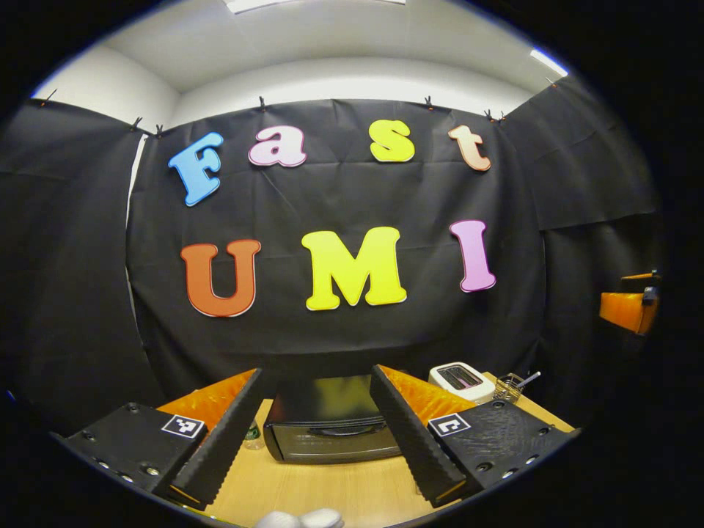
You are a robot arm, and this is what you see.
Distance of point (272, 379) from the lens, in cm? 65.6 centimeters.
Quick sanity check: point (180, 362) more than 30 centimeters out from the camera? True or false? True.
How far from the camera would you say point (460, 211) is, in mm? 806 millimeters.
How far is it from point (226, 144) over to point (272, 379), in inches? 40.6 inches.
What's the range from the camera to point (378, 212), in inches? 31.7 inches.
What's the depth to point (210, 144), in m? 0.720 meters.
